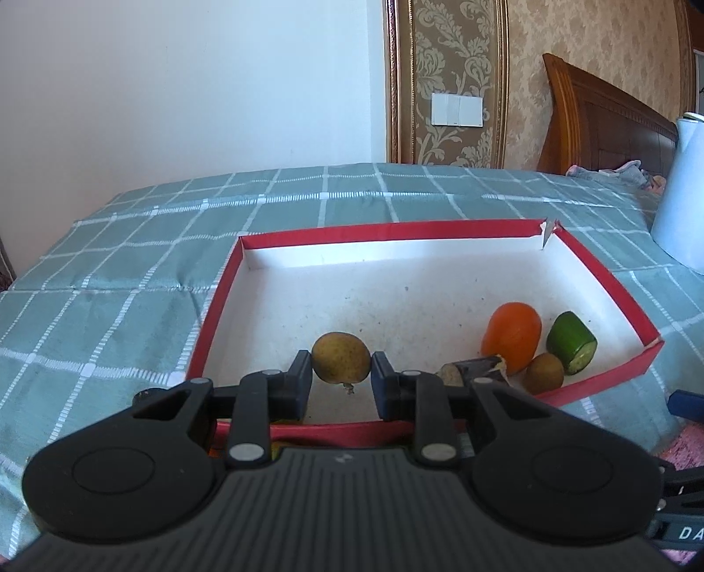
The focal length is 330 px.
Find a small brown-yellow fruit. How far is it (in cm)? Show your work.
Pixel: (341, 357)
Endpoints: (328, 383), (353, 335)
Apparent span = sqrt((353 - 328)^2 + (383 - 335)^2) = 54 px
Physical span ≈ 2.5 cm
Distance = focal length * physical span / apparent span = 330 * 2.5 / 54 = 15.3 cm
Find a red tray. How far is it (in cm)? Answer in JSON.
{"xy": [206, 334], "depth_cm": 18.2}
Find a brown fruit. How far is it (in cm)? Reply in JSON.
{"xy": [544, 373], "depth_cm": 15.1}
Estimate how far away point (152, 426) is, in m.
0.06
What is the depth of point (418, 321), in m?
0.22
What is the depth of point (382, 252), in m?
0.28
